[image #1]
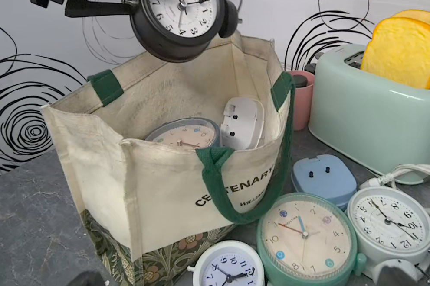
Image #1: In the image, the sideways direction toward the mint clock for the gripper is right.
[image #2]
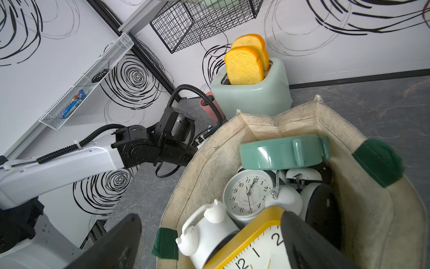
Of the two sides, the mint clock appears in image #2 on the right.
